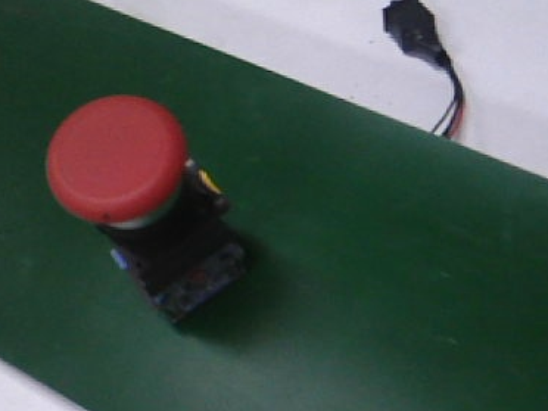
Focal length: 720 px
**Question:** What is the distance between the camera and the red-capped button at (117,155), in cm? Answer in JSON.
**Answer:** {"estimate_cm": 18}

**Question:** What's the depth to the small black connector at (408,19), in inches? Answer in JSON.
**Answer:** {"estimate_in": 14}

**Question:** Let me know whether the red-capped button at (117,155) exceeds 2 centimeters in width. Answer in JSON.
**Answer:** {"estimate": true}

